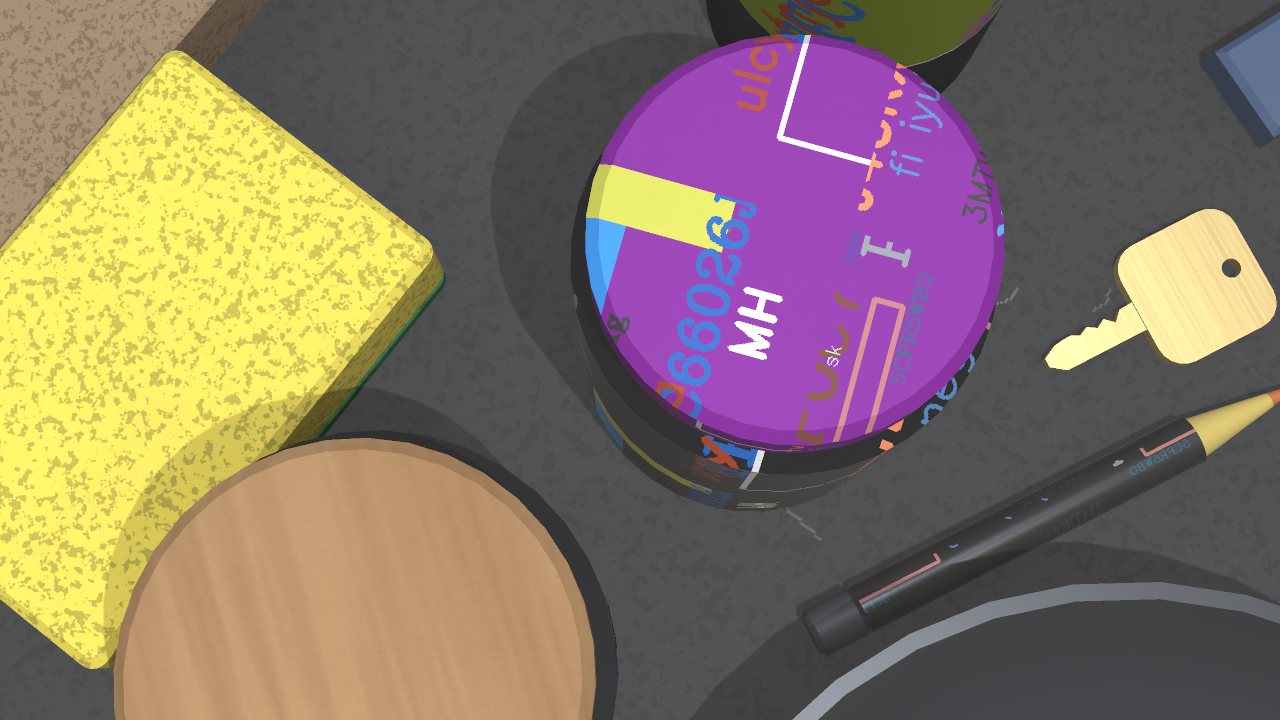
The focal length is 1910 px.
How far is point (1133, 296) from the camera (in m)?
0.392
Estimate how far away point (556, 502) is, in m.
0.388
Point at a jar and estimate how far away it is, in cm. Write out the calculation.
Position in the image: (782, 269)
Opposite edges: (574, 302), (1003, 238)
Size in pixels = √((1003 − 574)² + (302 − 238)²) = 434 px
True size ≈ 6.7 cm
Distance from the camera = focal length × true size / size in pixels = 1910 × 6.7 / 434 = 29.5 cm
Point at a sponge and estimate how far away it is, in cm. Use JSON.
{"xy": [177, 336], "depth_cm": 36.2}
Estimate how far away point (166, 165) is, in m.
0.367
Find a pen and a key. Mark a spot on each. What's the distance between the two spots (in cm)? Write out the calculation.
Pen: at (1025, 525), depth ≈ 37.8 cm
Key: at (1180, 295), depth ≈ 39.2 cm
Gap in the image plane ≈ 5.8 cm
Depth gap = 39.2 − 37.8 = 1.4 cm
Total distance = √(gap in the image plane² + depth gap²) = √(5.8² + 1.4²) = 6.0 cm
